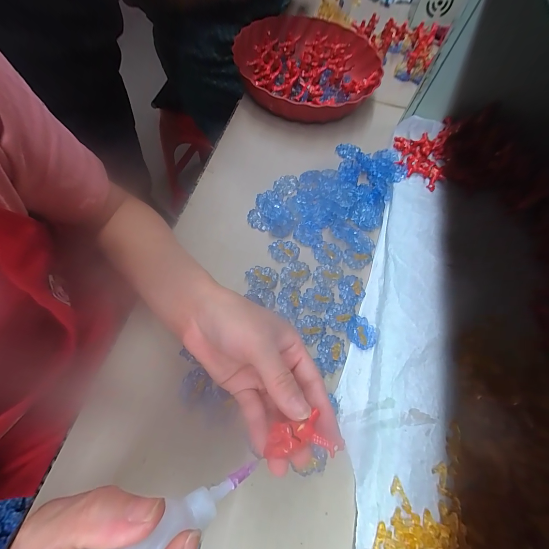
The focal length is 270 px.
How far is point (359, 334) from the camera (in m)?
0.301
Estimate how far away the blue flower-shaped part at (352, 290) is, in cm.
33.0
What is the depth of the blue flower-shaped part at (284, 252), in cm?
34.4
